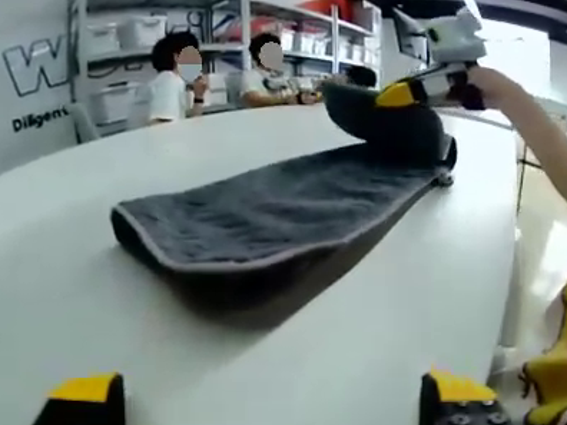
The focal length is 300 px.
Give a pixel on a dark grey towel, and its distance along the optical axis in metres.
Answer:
[265, 219], 0.233 metres

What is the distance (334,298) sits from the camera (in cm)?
17.8

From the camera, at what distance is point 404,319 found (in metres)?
0.157

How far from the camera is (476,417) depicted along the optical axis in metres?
0.060

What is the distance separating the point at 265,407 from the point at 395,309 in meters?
0.097

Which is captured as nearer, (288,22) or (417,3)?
(288,22)

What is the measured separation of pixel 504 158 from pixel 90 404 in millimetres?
825

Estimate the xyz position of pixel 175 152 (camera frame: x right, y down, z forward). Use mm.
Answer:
(-213, -122, 563)

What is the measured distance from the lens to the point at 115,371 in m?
0.122

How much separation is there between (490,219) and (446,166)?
0.133m

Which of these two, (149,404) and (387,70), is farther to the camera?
(387,70)

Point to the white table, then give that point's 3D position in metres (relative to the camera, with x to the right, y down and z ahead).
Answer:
(50, 312), at (-0.163, 0.065, 0.155)

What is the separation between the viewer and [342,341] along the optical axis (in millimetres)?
145

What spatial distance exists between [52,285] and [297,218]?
209 millimetres

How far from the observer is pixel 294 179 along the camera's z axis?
33.2 cm

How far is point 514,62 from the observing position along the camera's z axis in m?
3.854

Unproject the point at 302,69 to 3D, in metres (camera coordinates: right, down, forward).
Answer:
(0.278, -2.119, 4.096)

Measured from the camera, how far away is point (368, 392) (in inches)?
4.51

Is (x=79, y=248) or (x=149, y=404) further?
(x=79, y=248)
